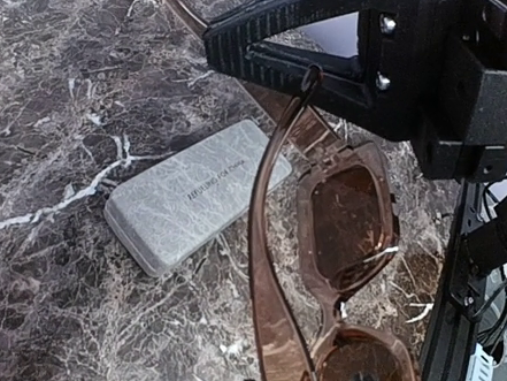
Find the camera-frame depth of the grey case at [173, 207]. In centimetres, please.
about 26.5 cm
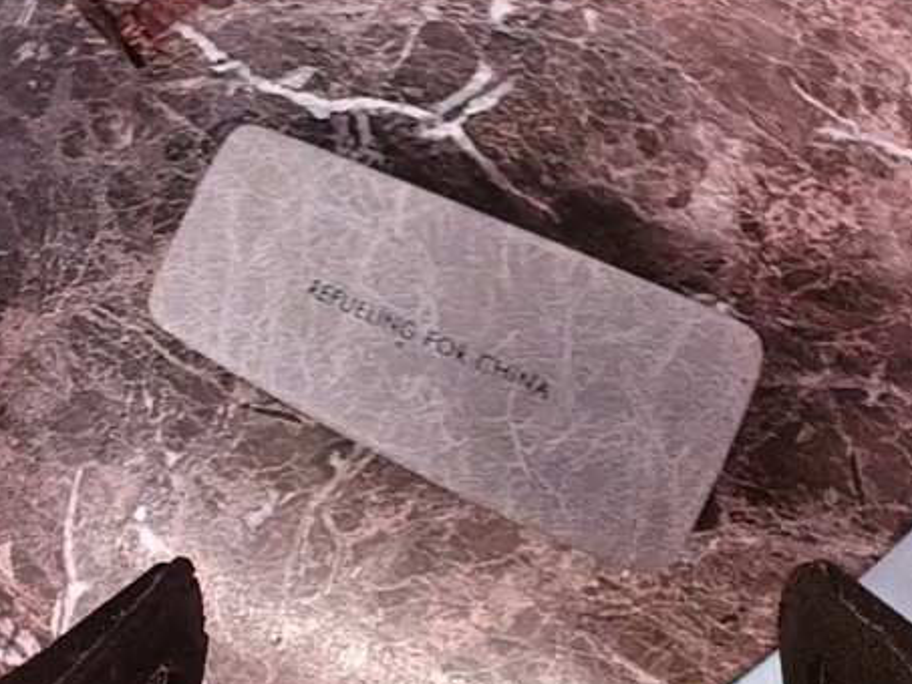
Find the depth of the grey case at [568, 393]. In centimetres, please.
about 15.9 cm
